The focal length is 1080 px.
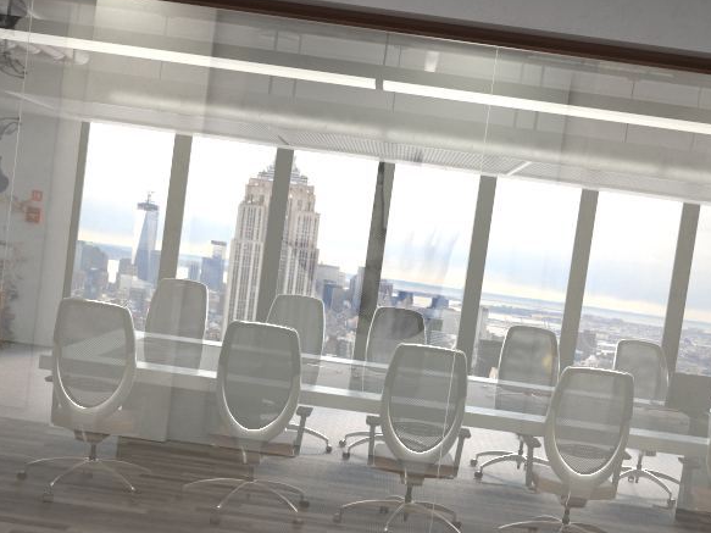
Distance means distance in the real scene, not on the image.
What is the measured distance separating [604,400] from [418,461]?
66 cm

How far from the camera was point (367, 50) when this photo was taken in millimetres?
3639

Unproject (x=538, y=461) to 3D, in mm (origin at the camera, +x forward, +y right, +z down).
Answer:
(3651, 625, 666)

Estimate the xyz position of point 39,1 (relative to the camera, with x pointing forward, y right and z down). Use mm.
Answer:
(3676, -1049, -878)

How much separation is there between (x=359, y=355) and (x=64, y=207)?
111 centimetres

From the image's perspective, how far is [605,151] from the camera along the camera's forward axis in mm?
3617

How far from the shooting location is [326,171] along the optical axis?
12.0ft

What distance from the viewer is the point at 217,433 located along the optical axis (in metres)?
3.69

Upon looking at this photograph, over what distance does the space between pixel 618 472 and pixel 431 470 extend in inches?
25.2

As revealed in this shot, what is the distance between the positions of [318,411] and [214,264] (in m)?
0.61

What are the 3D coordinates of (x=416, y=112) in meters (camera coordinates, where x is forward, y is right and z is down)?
(3.64, 0.20, -0.51)

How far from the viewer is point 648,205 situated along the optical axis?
362cm

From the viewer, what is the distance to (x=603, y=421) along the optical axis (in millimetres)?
3638

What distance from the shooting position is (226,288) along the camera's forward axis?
3.67 meters

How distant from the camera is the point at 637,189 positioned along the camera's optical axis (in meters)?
3.62

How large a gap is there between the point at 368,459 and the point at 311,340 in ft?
1.48

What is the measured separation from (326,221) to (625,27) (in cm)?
115

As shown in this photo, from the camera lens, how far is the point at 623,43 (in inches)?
138
